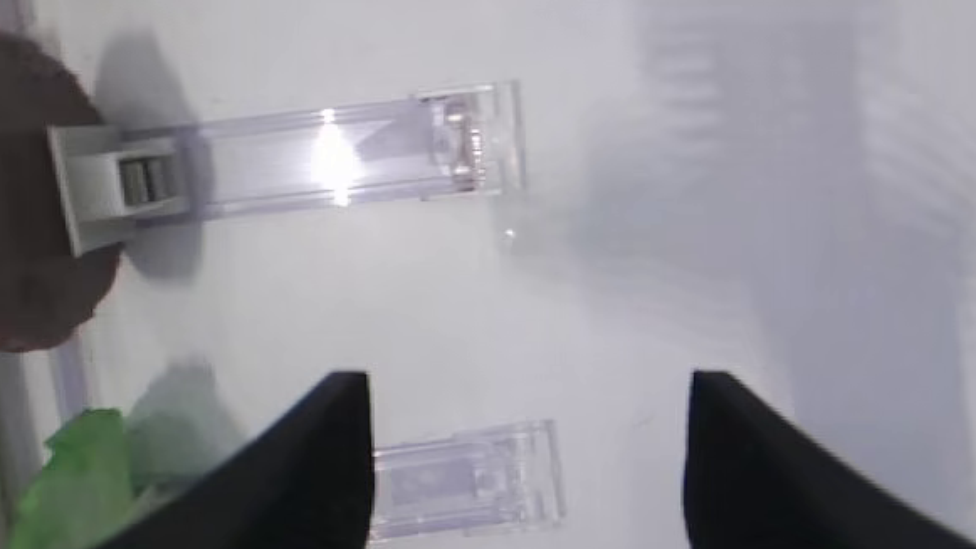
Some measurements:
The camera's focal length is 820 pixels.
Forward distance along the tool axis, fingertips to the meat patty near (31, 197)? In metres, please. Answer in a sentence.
To be level with the meat patty near (31, 197), the gripper must still advance 0.118m.
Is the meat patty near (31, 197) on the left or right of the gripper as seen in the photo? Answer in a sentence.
Horizontally, the meat patty near (31, 197) is offset from the gripper to the left.
